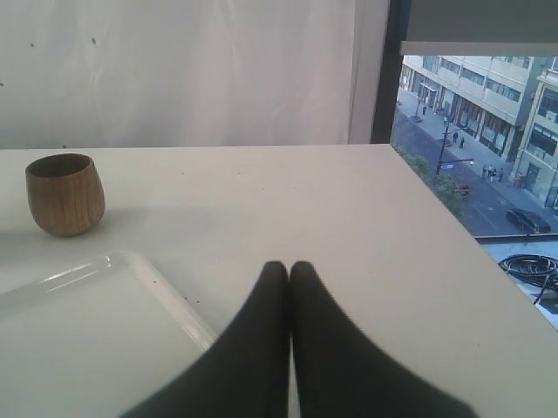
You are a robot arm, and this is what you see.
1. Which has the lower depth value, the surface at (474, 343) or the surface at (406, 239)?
the surface at (474, 343)
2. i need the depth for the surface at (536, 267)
135.3 cm
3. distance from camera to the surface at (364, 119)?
80.6 cm
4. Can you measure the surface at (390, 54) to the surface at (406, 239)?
40.5 cm
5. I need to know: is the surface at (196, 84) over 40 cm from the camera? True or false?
true
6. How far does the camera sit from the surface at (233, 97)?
75.5 cm
